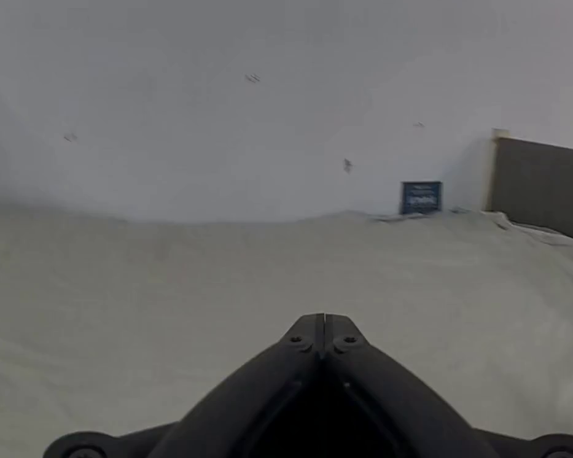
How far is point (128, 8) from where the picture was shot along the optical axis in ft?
3.109

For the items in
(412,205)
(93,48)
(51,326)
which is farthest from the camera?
(412,205)

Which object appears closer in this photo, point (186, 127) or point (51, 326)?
point (51, 326)

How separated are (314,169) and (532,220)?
0.824 meters

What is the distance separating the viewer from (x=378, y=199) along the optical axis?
1.243 metres

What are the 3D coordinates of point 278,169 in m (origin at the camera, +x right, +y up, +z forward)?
(-0.029, 0.203, 1.174)

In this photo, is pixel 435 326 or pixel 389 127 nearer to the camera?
pixel 435 326

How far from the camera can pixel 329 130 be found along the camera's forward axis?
1.147m

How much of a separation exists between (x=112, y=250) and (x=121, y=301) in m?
0.296

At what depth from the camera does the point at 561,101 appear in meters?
1.181

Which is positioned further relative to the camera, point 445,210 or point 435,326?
point 445,210

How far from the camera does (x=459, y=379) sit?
1.538 ft

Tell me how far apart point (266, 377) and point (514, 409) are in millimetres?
501

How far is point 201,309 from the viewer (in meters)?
0.675

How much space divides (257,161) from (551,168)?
3.344 feet

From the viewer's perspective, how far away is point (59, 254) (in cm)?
84.4

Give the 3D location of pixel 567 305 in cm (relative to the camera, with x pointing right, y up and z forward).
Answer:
(59.6, -19.8, 58.5)

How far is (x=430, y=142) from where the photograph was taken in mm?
1191

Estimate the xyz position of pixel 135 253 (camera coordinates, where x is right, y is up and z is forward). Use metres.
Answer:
(-0.412, -0.077, 0.905)

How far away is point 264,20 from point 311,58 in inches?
8.19

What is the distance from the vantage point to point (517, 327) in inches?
22.00

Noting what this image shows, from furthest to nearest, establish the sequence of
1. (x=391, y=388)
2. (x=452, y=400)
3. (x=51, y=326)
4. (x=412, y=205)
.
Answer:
(x=412, y=205) > (x=51, y=326) > (x=452, y=400) > (x=391, y=388)

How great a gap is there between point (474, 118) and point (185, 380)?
4.254 feet
